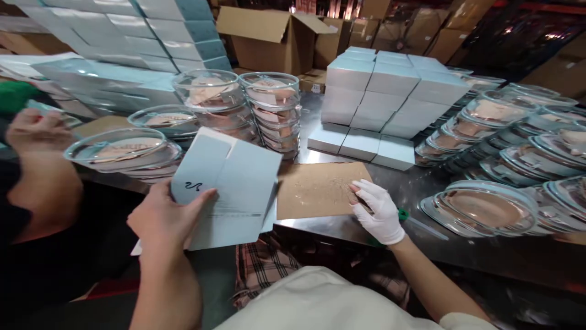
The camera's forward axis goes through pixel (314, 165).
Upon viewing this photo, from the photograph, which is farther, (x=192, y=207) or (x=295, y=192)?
(x=295, y=192)

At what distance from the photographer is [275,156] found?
1.323ft

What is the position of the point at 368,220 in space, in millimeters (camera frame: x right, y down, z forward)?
(99, 134, 269)

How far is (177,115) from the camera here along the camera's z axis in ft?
1.397

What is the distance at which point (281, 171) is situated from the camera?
1.744 ft

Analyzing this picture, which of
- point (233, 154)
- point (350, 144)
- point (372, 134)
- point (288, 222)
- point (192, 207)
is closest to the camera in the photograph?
point (192, 207)

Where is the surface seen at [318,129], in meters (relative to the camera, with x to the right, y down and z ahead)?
(0.018, -0.205, 0.619)

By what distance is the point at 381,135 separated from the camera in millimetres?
624

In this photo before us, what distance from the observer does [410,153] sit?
0.563 m

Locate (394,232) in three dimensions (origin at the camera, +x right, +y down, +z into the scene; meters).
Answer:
(0.145, 0.161, 0.264)

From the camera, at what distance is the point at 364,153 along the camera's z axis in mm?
560

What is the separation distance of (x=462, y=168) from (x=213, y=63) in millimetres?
1140

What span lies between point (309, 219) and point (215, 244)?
22.5cm

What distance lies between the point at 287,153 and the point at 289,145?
0.062 m

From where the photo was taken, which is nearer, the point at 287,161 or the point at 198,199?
the point at 198,199

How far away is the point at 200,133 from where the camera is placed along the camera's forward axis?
27.9 centimetres

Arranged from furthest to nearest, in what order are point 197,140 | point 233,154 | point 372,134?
point 372,134 → point 233,154 → point 197,140

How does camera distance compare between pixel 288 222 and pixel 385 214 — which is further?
pixel 288 222

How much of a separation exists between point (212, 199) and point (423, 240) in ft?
1.834

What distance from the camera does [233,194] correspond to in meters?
0.323

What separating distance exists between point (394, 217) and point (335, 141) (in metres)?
0.402

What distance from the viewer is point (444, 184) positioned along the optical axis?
1.833 ft

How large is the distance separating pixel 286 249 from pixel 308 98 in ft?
3.862
